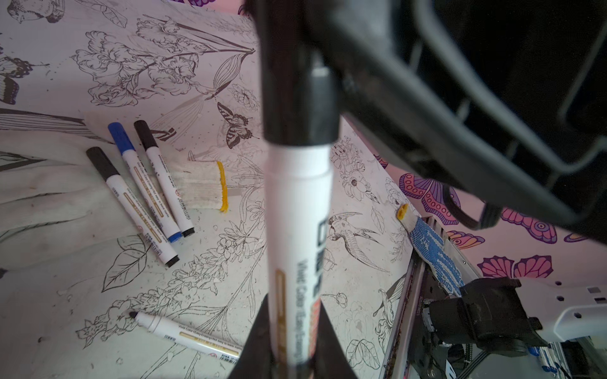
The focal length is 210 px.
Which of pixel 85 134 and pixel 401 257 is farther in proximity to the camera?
pixel 401 257

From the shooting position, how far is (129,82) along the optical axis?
0.29 m

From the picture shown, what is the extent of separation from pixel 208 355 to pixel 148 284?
8.6 cm

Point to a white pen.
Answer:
[297, 213]

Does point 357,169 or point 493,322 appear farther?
point 357,169

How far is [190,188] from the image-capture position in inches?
10.31

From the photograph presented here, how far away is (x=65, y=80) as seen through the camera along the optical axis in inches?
9.78

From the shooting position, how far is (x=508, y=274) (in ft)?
1.89

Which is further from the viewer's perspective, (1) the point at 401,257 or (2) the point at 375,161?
(2) the point at 375,161

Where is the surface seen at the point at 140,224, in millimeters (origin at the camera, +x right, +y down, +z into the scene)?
(-150, 36, 210)

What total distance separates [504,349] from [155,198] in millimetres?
477

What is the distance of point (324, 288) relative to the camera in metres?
0.31

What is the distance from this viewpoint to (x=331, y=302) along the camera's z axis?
30.9 cm

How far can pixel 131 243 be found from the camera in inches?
8.33

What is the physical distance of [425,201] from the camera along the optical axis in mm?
617

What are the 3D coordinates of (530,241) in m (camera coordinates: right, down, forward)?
(0.584, 0.129, 0.524)

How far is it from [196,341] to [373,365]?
248mm

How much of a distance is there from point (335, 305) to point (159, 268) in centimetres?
23.4
